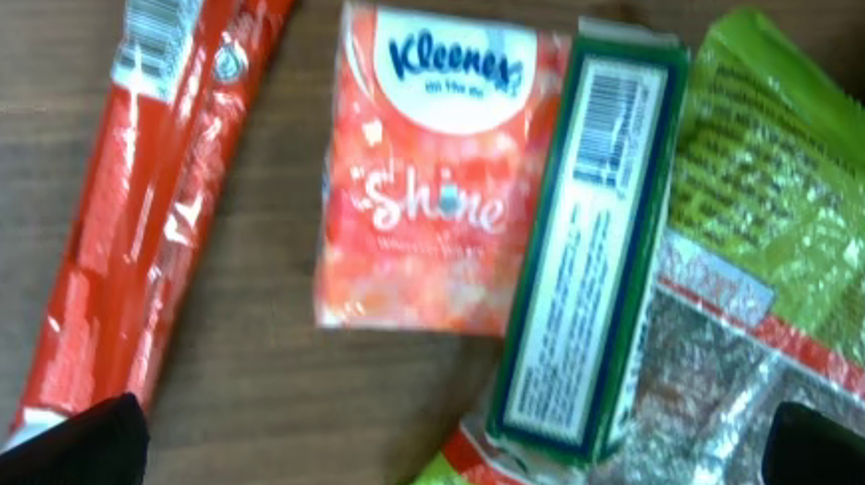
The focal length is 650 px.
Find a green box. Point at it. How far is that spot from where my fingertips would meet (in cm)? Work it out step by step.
Where the fingertips would meet: pixel (453, 431), depth ~ 9.5 cm
Green box: pixel (565, 388), depth ~ 14.2 cm
Forward = object depth - fingertip depth = 14.2 - 9.5 = 4.7 cm
Right of the fingertips ~ 2.4 cm
Down from the fingertips ~ 0.8 cm
Straight-line distance = sqrt(forward**2 + right**2 + down**2) = sqrt(4.7**2 + 2.4**2 + 0.8**2) = 5.3 cm
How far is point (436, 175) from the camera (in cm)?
14.4
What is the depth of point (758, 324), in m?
0.178
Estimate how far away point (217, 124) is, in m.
0.148
